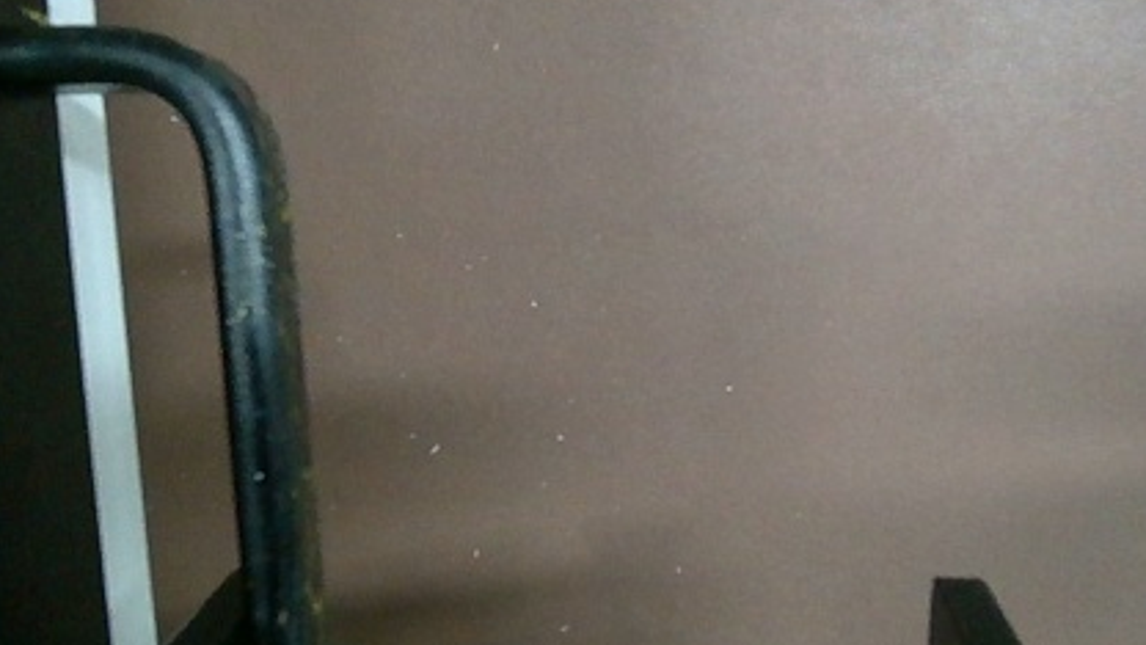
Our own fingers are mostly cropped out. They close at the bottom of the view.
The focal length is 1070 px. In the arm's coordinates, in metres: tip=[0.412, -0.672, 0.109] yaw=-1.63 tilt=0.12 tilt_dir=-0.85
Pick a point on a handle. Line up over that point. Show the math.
Handle: at (257, 392)
Where the gripper would land: (607, 471)
Gap right in the image ≈ -0.042 m
Gap up in the image ≈ 0.045 m
Image right, in the arm's axes = (cos(yaw), sin(yaw)) = (cos(-1.63), sin(-1.63)) = (-0.059, -0.998)
Image up, in the arm's axes = (-sin(yaw), cos(yaw)) = (0.998, -0.059)
Move = gap right × image right + gap up × image up = -0.042 × (-0.059, -0.998) + 0.045 × (0.998, -0.059) = (0.047, 0.039) m
New position = tip + move = (0.412, -0.672) + (0.047, 0.039) = (0.459, -0.633) m
Length of the move = √(0.047² + 0.039²) = 0.061 m
Lined up before moving (within 0.02 m)? 0.061 ≥ 0.02, so no
